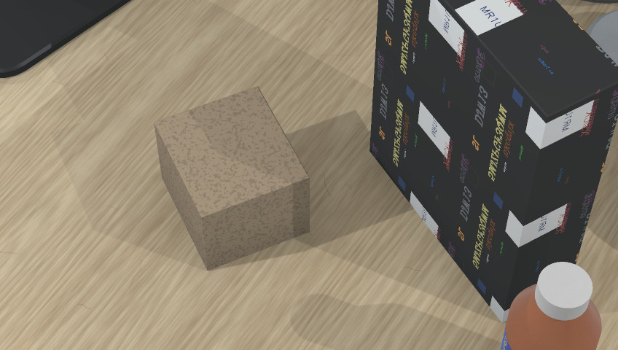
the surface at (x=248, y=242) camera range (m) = 0.915
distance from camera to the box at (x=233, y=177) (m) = 0.886
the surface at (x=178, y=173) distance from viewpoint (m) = 0.895
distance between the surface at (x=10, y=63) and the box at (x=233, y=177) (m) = 0.230
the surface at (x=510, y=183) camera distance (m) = 0.797
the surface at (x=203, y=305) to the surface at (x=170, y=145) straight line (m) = 0.107
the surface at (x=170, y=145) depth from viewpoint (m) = 0.902
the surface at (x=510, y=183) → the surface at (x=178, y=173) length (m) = 0.223
